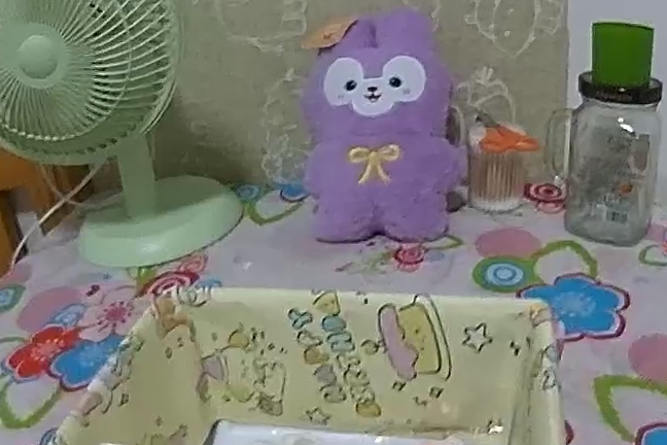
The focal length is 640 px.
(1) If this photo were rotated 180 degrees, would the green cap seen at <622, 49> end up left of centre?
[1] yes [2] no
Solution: 1
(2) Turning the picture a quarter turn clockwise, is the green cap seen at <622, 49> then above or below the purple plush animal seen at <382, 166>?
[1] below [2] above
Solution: 1
